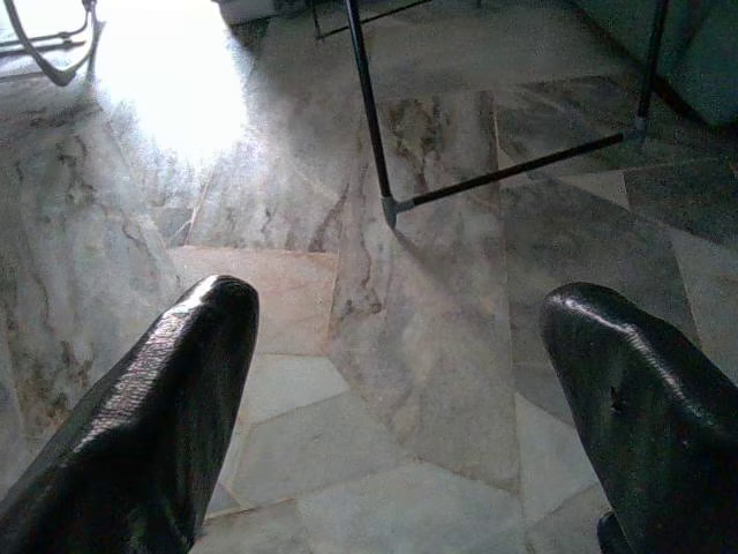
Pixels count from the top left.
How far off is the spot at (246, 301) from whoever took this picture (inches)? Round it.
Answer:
4 in
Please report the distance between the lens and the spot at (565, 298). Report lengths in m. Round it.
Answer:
0.09 m
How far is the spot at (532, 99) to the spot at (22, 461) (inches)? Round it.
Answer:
44 in
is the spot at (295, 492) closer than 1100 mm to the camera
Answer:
Yes
